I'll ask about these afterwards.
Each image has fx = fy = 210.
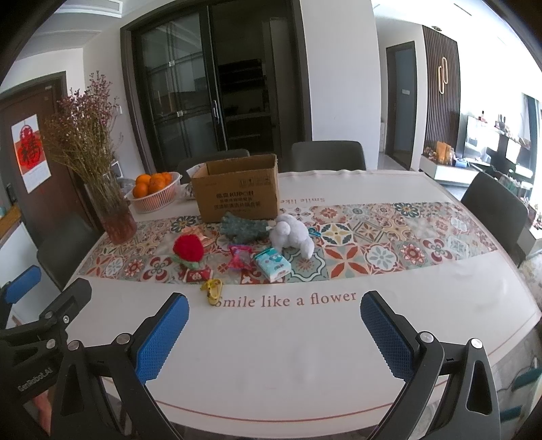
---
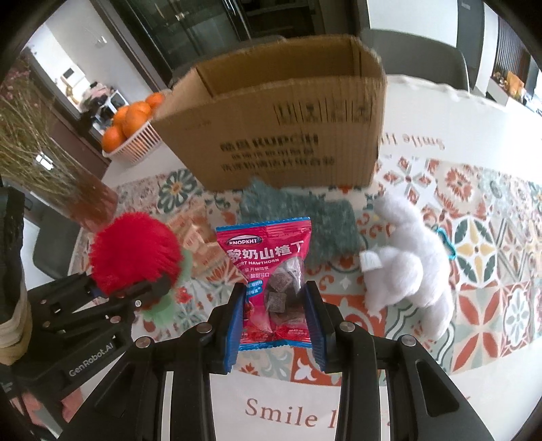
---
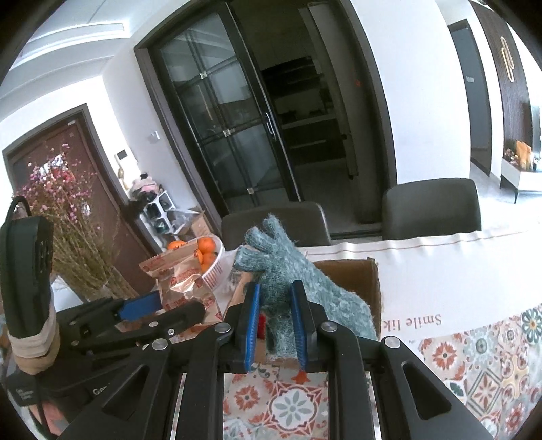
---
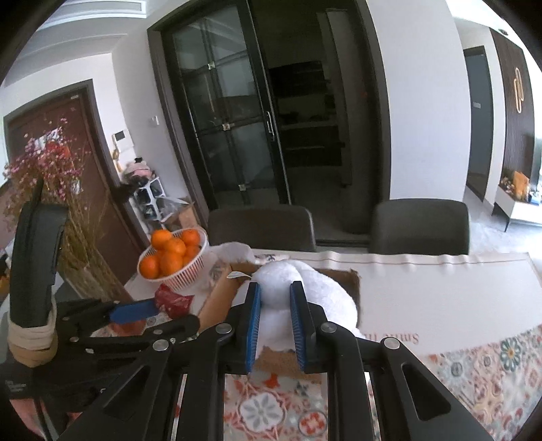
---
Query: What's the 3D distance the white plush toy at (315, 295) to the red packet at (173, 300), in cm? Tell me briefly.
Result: It comes to 11.8 cm.
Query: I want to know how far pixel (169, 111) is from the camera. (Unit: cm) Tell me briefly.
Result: 128.3 cm.
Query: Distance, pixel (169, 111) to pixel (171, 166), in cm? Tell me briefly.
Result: Roughly 48.4 cm in a straight line.
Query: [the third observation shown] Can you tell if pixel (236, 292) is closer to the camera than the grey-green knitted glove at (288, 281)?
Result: no
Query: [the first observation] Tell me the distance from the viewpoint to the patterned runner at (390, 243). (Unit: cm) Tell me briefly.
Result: It's 46.5 cm away.
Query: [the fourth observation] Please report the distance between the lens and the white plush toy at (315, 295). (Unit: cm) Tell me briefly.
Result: Approximately 11.6 cm.
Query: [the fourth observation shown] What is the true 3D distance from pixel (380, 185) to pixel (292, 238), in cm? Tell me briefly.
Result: Around 95.3 cm.
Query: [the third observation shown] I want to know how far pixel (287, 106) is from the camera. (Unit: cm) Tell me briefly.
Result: I'd estimate 286.8 cm.
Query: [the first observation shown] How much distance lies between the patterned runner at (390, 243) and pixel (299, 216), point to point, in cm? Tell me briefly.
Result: They're about 26.3 cm apart.
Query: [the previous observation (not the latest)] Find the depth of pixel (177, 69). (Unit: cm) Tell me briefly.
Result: Depth: 111.2 cm.
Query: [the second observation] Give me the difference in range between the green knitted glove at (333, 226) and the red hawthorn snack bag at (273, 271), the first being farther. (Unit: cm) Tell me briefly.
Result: About 10.0 cm.
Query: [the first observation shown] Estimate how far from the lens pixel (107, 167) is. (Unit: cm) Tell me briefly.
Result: 46.9 cm, roughly.
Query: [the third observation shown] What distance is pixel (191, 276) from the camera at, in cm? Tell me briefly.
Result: 15.5 cm, roughly.
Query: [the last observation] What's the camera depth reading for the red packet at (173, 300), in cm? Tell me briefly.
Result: It's about 15.6 cm away.
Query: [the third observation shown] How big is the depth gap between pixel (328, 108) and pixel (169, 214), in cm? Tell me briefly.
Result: The gap is 95.7 cm.
